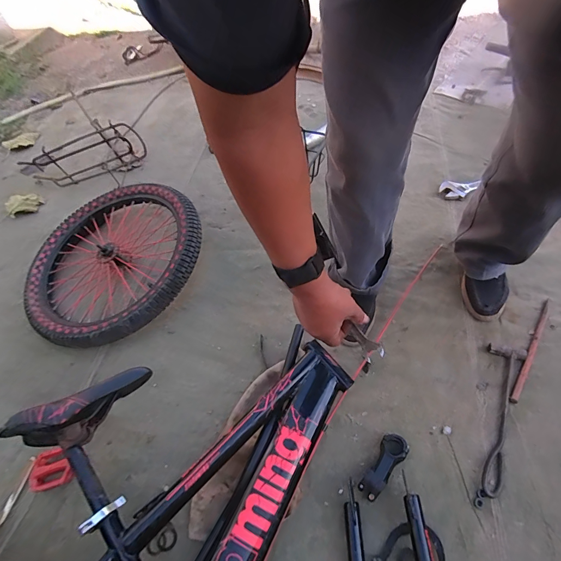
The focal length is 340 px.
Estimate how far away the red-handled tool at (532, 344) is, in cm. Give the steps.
Edge pixels: (549, 299), (512, 403)
Real size parallel to the image plane ~ 24.4 cm
Size in pixels = sqrt((549 - 512)**2 + (403 - 299)**2) = 110 px
Distance from the camera = focal length * real size / size in pixels = 340 * 24.4 / 110 = 75.4 cm
